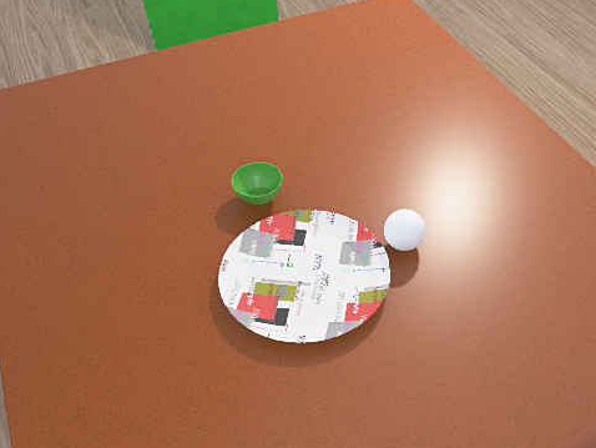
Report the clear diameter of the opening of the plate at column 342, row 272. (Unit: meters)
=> 0.264 metres
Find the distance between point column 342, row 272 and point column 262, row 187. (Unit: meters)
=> 0.243 metres
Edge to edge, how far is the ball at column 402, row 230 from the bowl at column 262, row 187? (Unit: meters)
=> 0.194 metres
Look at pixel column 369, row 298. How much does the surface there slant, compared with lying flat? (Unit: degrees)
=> 21 deg
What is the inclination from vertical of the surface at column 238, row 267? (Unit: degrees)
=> 70 deg
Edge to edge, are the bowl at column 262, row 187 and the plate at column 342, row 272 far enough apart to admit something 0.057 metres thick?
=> no
